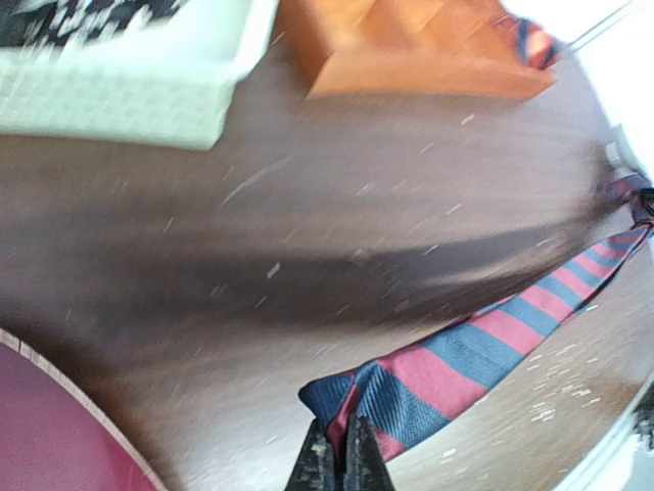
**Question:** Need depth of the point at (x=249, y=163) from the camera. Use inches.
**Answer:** Somewhere near 8.7 inches.

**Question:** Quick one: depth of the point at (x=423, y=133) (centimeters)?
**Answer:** Roughly 28.8 centimeters from the viewpoint.

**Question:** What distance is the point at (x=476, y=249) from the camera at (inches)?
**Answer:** Roughly 11.0 inches from the viewpoint.

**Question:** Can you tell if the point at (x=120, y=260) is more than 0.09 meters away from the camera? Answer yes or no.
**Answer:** Yes

